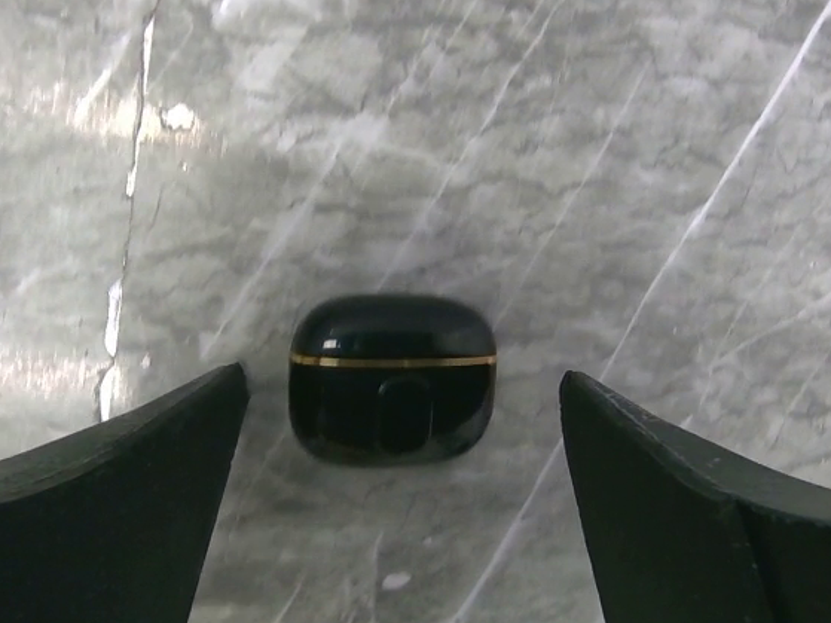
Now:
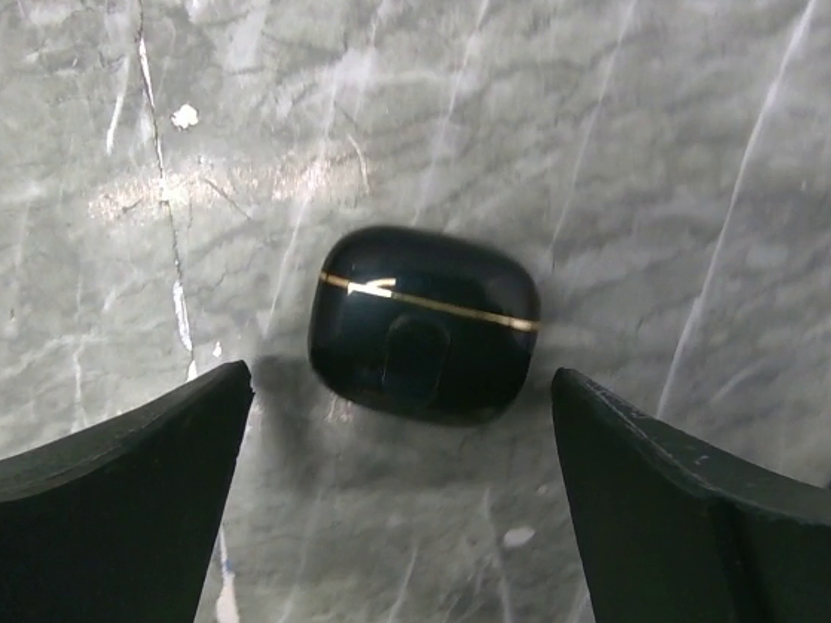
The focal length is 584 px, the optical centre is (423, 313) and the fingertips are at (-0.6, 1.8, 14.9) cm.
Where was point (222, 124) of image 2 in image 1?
[217, 137]
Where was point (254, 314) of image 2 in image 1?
[197, 334]
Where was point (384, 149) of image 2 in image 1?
[371, 211]
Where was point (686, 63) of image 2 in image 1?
[623, 215]
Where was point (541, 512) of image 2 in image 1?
[422, 560]
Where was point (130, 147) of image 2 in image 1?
[103, 127]
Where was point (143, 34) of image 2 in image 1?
[154, 18]
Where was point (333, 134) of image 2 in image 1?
[327, 182]
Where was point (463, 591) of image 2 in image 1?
out of view
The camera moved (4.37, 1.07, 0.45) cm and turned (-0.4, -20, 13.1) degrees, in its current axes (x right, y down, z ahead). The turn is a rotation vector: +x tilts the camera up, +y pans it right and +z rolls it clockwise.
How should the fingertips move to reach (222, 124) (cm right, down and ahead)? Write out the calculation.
Match in image 1: (217, 137)
Lens distortion: small
Corrected for the turn = (217, 137) rotated by (0.4, 20, -13.1) degrees = (395, 170)
Parallax in x = 395 - 222 = 173 px
Pixels from centre = 395 - 423 = -28 px
Depth = (focal length * move right - pixels from centre * move ahead) / parallax = (584 * 4.37 - (-28) * 0.45) / 173 = (2552.08 - (-12.6)) / 173 = 2564.68 / 173 = 14.8 cm
Right of the camera = (x - centre x) * depth / focal length = (222 - 423) * 14.8 / 584 = -5.1 cm
Down from the camera = (y - centre y) * depth / focal length = (124 - 313) * 14.8 / 584 = -4.8 cm
From the fingertips = (right, down, depth) - fingertips = (-5.1, -4.8, 14.8) - (-0.6, 1.8, 14.9) = (-4.5, -6.6, -0.1) cm
Between the fingers? no
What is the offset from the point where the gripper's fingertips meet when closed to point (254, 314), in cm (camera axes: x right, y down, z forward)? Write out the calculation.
Match in image 1: (197, 334)
Lens distortion: small
Corrected for the turn = (197, 334) rotated by (0.4, 20, -13.1) degrees = (419, 354)
Parallax in x = 419 - 254 = 165 px
Pixels from centre = 419 - 423 = -4 px
Depth = (focal length * move right - pixels from centre * move ahead) / parallax = (584 * 4.37 - (-4) * 0.45) / 165 = (2552.08 - (-1.8)) / 165 = 2553.88 / 165 = 15.5 cm
Right of the camera = (x - centre x) * depth / focal length = (254 - 423) * 15.5 / 584 = -4.5 cm
Down from the camera = (y - centre y) * depth / focal length = (314 - 313) * 15.5 / 584 = 0.0 cm
From the fingertips = (right, down, depth) - fingertips = (-4.5, 0.0, 15.5) - (-0.6, 1.8, 14.9) = (-3.9, -1.8, 0.6) cm
Between the fingers? no
